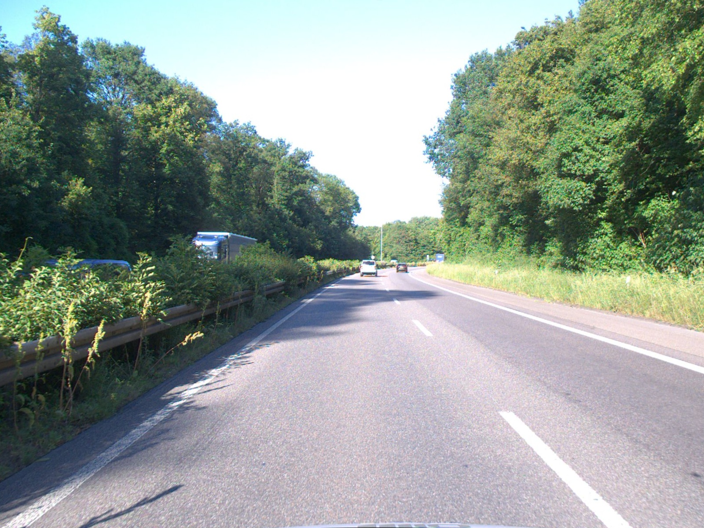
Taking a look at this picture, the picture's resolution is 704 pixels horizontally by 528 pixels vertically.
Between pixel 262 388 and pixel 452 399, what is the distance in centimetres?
233

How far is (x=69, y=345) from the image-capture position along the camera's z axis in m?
6.89

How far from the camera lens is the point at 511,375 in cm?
981

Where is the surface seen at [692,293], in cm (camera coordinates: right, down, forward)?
(890, 74, 1828)

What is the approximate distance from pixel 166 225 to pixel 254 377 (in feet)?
220

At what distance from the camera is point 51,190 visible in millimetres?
40696

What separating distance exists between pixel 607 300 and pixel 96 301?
1944 cm

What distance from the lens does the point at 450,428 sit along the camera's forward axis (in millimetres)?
6694

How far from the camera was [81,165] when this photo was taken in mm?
55305

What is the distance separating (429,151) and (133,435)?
7309 centimetres

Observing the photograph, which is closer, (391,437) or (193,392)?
(391,437)

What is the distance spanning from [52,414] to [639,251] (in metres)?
28.8

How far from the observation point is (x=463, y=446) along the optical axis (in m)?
6.04

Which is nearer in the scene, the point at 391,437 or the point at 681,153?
the point at 391,437

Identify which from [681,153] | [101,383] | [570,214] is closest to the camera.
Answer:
[101,383]

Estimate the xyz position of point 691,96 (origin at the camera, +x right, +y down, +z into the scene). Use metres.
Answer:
(10.10, -4.75, 20.79)

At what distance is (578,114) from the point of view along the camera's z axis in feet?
104

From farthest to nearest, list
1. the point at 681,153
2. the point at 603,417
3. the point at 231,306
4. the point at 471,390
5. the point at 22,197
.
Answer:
the point at 22,197, the point at 681,153, the point at 231,306, the point at 471,390, the point at 603,417

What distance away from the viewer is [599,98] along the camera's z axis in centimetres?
3092

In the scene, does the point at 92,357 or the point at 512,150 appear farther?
the point at 512,150

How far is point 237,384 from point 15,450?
3516mm

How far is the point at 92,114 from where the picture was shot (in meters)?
53.6

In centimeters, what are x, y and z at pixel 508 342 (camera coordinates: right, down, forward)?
(309, 147, 1393)
